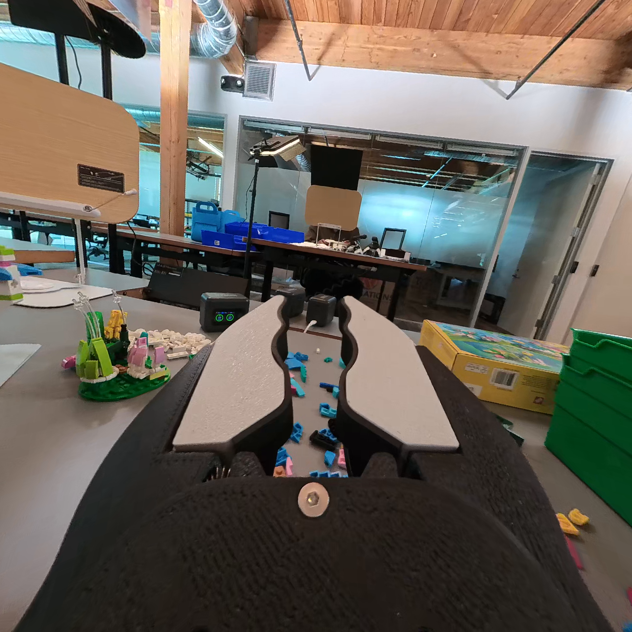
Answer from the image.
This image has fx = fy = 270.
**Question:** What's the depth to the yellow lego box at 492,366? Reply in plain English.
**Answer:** The yellow lego box at 492,366 sits 34.9 cm from the camera.

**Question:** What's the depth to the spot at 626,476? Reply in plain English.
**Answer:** The spot at 626,476 sits 20.7 cm from the camera.

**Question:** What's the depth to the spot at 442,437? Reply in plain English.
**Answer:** The spot at 442,437 sits 6.5 cm from the camera.

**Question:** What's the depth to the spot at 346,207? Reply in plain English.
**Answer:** The spot at 346,207 sits 164.1 cm from the camera.

